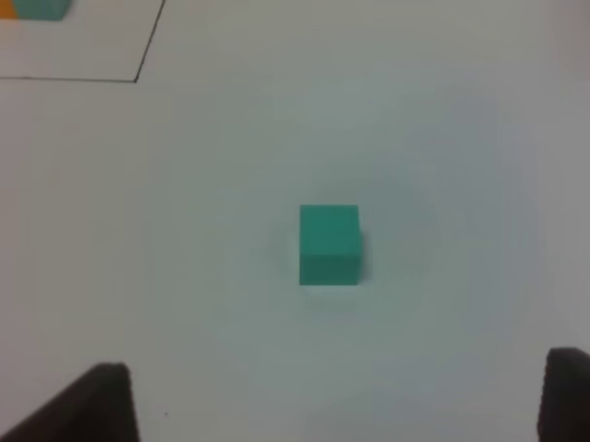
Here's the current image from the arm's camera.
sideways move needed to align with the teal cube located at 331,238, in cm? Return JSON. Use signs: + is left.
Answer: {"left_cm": -1.8}
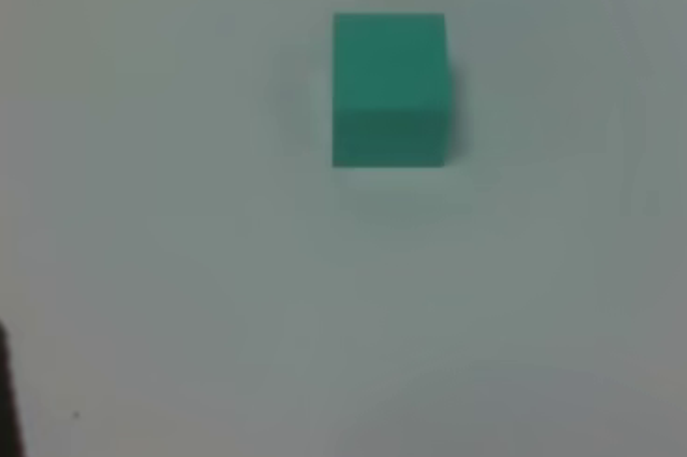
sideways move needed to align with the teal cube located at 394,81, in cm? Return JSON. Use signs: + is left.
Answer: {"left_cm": -1.8}
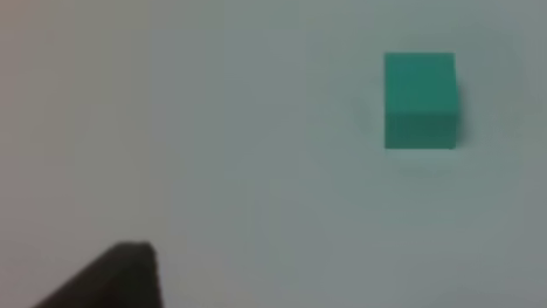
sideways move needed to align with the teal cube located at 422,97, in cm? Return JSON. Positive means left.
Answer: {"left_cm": -3.0}
